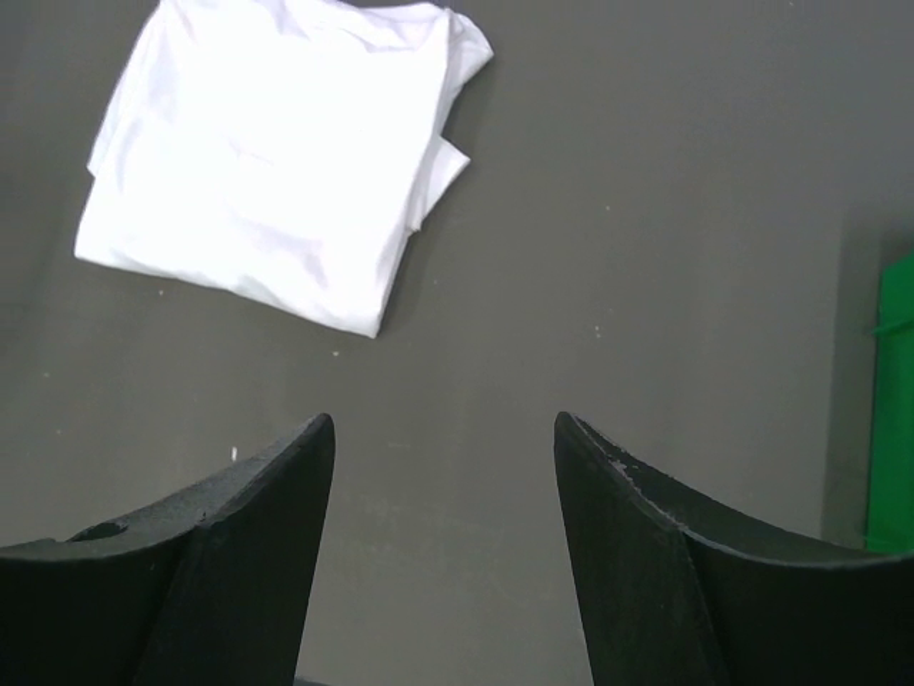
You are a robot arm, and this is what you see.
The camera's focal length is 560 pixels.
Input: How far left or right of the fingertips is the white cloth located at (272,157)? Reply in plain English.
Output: The left-right offset of the white cloth with respect to the end effector is 11.6 cm to the left.
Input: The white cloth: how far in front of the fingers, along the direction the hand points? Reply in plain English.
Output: Moving straight along its axis, the tool tip reaches the level of the white cloth after 24.8 cm.
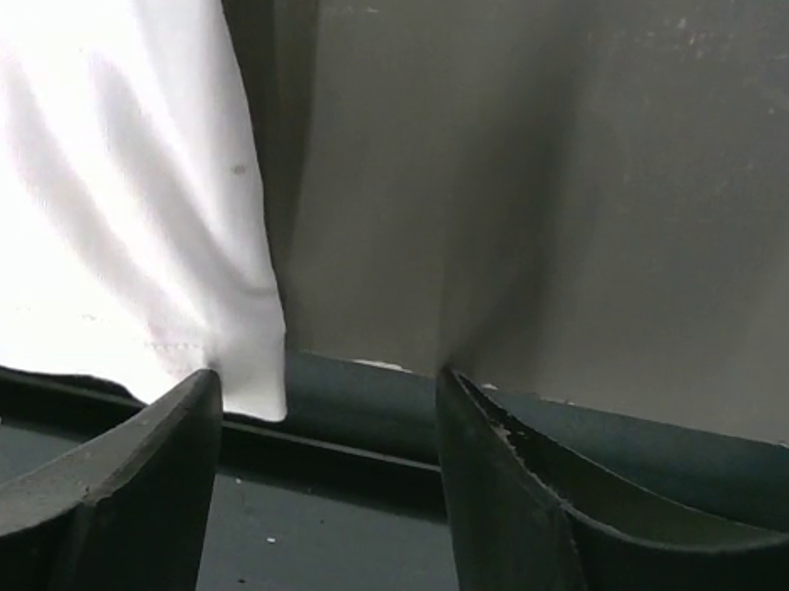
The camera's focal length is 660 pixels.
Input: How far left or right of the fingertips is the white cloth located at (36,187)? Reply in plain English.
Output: The left-right offset of the white cloth with respect to the end effector is 6.1 cm to the left.
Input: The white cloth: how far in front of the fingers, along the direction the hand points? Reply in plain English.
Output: Moving straight along its axis, the tool tip reaches the level of the white cloth after 2.6 cm.
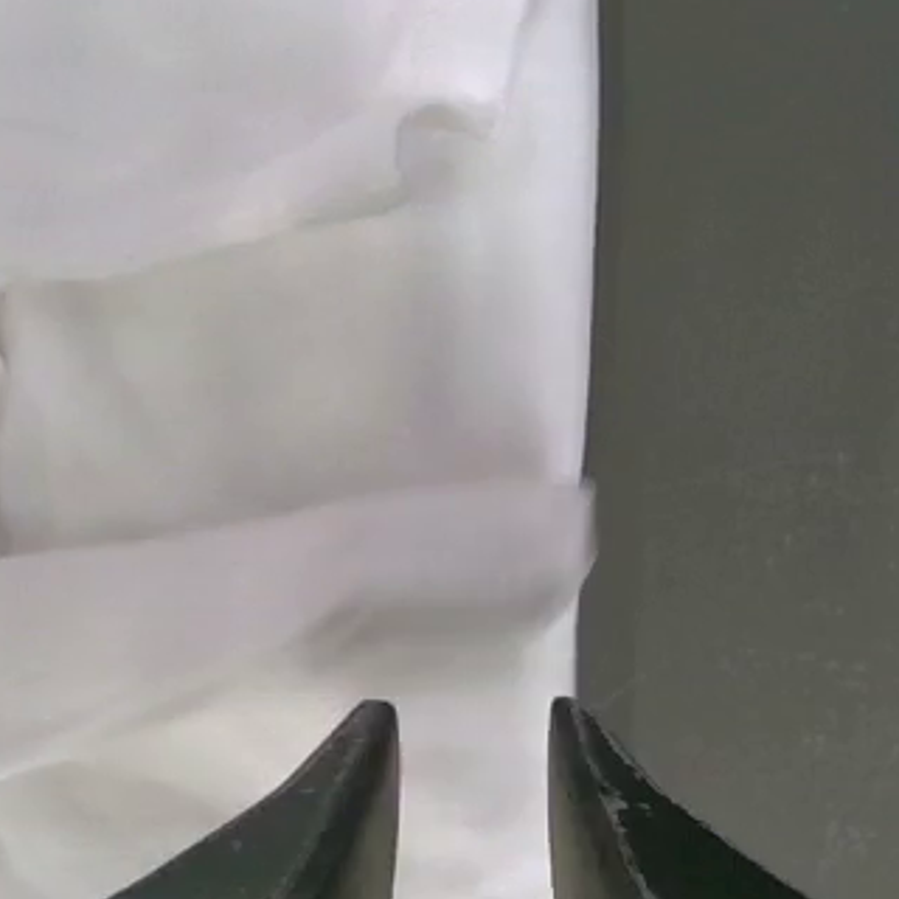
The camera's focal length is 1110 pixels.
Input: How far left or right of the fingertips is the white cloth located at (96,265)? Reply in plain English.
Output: The left-right offset of the white cloth with respect to the end effector is 6.1 cm to the left.
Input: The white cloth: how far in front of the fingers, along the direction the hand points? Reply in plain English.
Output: Moving straight along its axis, the tool tip reaches the level of the white cloth after 7.2 cm.
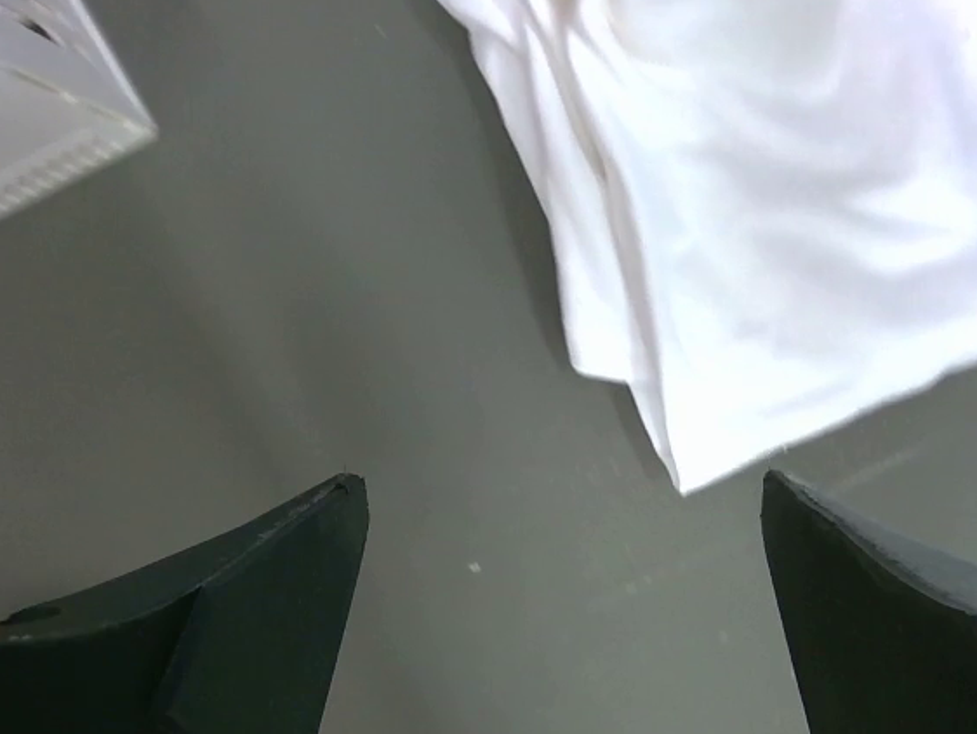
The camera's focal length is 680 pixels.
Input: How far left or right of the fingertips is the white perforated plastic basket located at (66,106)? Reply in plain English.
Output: The left-right offset of the white perforated plastic basket with respect to the end effector is 16.5 cm to the left.
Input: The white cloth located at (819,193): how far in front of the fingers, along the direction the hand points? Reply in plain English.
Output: Moving straight along its axis, the tool tip reaches the level of the white cloth after 14.6 cm.
